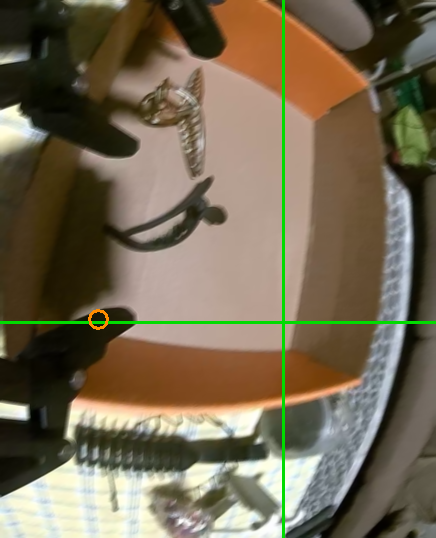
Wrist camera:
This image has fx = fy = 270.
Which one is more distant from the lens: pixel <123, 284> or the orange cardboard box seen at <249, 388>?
Pixel <123, 284> is the more distant one.

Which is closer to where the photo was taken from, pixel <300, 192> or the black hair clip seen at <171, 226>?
The black hair clip seen at <171, 226>.

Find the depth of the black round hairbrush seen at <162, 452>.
The black round hairbrush seen at <162, 452> sits about 18.3cm away.

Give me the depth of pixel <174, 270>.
20.6cm or so.

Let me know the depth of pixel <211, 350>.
Depth: 21.8cm.

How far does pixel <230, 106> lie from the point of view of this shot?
I'd say 22.7cm.

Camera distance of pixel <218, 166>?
That's 22.2cm.

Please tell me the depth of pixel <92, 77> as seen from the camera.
The depth is 10.3cm.

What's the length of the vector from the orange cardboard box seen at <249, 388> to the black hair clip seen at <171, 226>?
Around 13.0cm.

